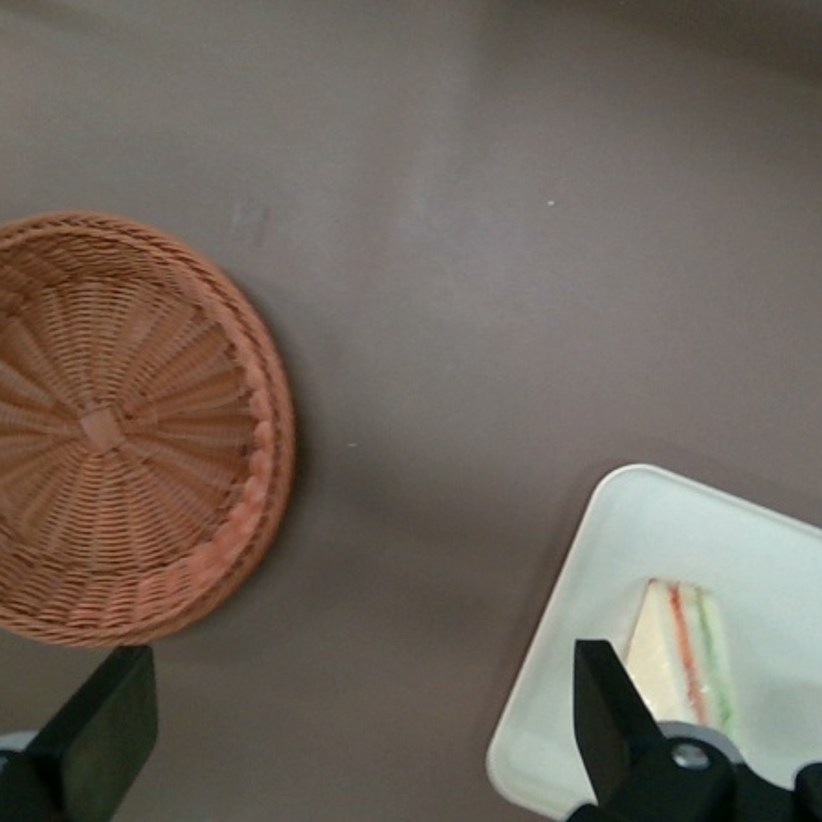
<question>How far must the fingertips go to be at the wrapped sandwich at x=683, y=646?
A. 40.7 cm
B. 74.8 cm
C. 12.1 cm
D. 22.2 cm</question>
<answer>A</answer>
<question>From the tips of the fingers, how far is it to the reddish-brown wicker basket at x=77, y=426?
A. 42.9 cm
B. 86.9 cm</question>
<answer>A</answer>
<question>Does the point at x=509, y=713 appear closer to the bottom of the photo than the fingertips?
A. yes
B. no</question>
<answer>A</answer>
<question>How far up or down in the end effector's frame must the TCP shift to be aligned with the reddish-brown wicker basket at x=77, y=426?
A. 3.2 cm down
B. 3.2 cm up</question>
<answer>A</answer>
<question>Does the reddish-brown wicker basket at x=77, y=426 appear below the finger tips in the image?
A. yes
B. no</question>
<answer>B</answer>
